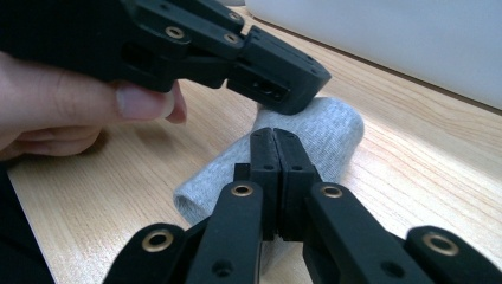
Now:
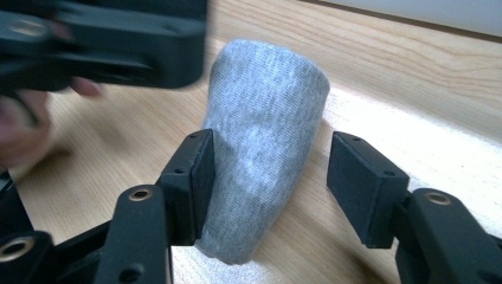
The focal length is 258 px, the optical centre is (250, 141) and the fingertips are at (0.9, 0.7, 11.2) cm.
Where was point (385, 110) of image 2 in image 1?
[399, 138]
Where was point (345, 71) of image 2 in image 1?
[364, 104]
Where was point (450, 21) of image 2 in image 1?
[445, 85]
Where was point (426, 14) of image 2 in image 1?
[428, 76]
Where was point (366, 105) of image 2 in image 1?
[383, 132]
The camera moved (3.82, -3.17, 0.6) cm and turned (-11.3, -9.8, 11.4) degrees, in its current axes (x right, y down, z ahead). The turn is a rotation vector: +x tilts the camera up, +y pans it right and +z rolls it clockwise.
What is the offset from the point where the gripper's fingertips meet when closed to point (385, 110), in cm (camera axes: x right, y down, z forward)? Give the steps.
In image 1: (399, 138)
Lens distortion: small
Corrected for the turn = (399, 138) rotated by (11.3, 9.8, -11.4) degrees = (462, 43)
Parallax in x = 462 - 385 = 77 px
Pixels from centre = 462 - 250 = 212 px
Depth = (focal length * move right - pixels from centre * move ahead) / parallax = (258 * 3.82 - 212 * 0.6) / 77 = (985.56 - 127.2) / 77 = 858.36 / 77 = 11.1 cm
Right of the camera = (x - centre x) * depth / focal length = (385 - 250) * 11.1 / 258 = 5.8 cm
Down from the camera = (y - centre y) * depth / focal length = (110 - 141) * 11.1 / 258 = -1.3 cm
From the fingertips = (right, down, depth) - fingertips = (5.8, -1.3, 11.1) - (0.9, 0.7, 11.2) = (4.9, -2.0, -0.1) cm
Between the fingers? no
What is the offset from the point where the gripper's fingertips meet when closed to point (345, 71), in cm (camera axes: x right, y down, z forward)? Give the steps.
In image 1: (364, 104)
Lens distortion: small
Corrected for the turn = (364, 104) rotated by (11.3, 9.8, -11.4) degrees = (414, 13)
Parallax in x = 414 - 345 = 69 px
Pixels from centre = 414 - 250 = 164 px
Depth = (focal length * move right - pixels from centre * move ahead) / parallax = (258 * 3.82 - 164 * 0.6) / 69 = (985.56 - 98.4) / 69 = 887.16 / 69 = 12.9 cm
Right of the camera = (x - centre x) * depth / focal length = (345 - 250) * 12.9 / 258 = 4.8 cm
Down from the camera = (y - centre y) * depth / focal length = (71 - 141) * 12.9 / 258 = -3.5 cm
From the fingertips = (right, down, depth) - fingertips = (4.8, -3.5, 12.9) - (0.9, 0.7, 11.2) = (3.9, -4.2, 1.7) cm
Between the fingers? no
